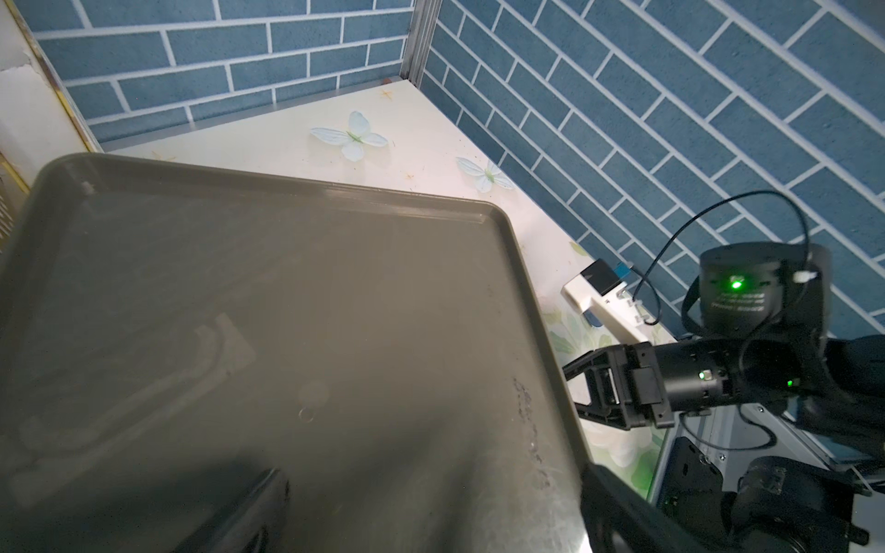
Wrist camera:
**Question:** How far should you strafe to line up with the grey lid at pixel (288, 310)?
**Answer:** left by 2.3 inches

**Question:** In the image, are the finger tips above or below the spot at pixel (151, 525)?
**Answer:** above

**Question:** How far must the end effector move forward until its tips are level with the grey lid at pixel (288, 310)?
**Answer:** 1.8 inches

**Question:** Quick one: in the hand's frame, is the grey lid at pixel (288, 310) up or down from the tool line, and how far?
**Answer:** up by 1.1 inches

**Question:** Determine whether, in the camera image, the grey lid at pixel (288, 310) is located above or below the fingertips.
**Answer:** above

